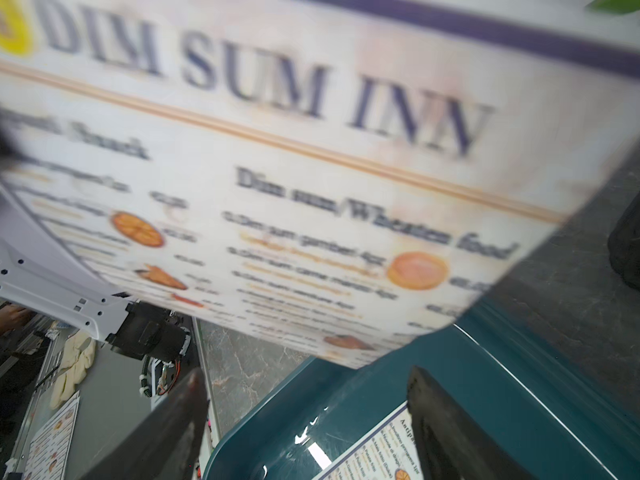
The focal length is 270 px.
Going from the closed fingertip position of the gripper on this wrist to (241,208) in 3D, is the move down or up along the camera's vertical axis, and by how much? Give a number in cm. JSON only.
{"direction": "up", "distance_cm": 5.6}

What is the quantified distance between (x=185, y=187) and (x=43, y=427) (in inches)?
37.59

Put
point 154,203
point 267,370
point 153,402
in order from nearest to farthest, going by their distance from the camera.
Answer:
point 154,203 → point 267,370 → point 153,402

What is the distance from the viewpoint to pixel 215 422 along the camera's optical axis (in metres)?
0.409

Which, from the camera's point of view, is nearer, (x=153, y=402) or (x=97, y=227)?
(x=97, y=227)

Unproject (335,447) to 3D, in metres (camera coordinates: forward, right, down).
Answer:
(0.311, 0.017, 0.219)

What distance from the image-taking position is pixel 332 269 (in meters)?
0.087

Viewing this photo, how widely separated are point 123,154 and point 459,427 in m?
0.107

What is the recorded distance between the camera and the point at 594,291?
281 millimetres

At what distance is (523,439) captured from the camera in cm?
24.5

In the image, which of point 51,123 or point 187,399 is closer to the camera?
point 51,123

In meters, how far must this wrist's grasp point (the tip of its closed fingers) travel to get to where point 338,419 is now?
0.275

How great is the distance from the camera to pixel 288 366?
39.8 cm

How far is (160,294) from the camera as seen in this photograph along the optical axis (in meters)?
0.126

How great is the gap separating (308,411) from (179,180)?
1.136ft

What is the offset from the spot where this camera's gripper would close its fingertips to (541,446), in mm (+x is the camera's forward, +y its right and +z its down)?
(141, 187, 111)

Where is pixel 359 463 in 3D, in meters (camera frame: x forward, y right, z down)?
(0.290, 0.040, 0.219)

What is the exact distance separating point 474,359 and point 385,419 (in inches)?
4.37

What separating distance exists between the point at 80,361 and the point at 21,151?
2.962ft

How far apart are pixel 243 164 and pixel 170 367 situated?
57.4 cm

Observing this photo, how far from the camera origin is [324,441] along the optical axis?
1.050ft

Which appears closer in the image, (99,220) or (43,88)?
(43,88)

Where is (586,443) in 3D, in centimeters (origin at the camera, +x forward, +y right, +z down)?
(22.2, 20.4, 14.6)

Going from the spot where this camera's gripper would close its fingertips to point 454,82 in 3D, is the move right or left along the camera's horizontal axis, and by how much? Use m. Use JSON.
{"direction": "right", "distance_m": 0.028}

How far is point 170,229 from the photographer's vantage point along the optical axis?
0.275 ft

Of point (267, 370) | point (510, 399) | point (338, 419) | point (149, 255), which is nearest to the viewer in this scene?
point (149, 255)

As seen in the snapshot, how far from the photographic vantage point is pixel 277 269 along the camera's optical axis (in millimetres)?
92
